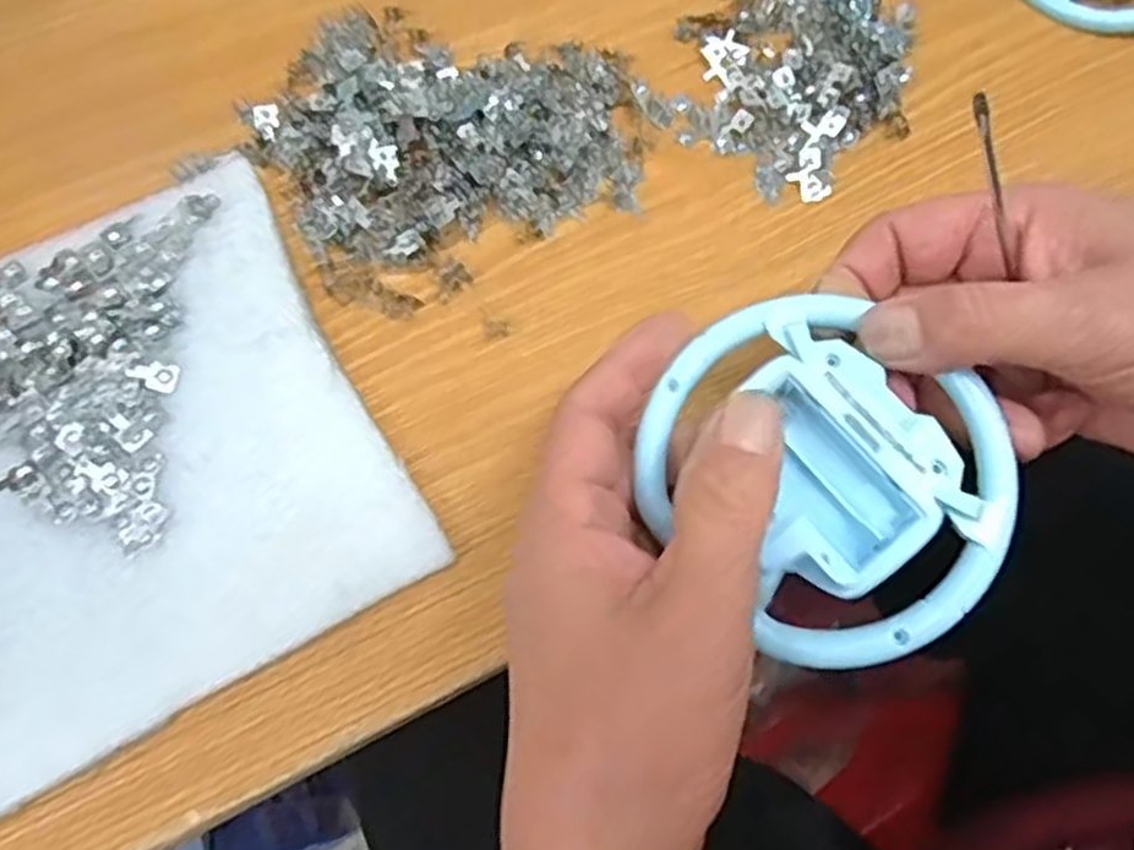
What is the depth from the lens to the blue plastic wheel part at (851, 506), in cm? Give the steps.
Edge pixels: (633, 483), (1020, 483)
Actual size across the view ≈ 10.8 cm
Size in the image = 1020 − 633 = 387 px
Focal length ≈ 870 px
Distance from the camera = focal length × actual size / size in the image = 870 × 10.8 / 387 = 24.3 cm
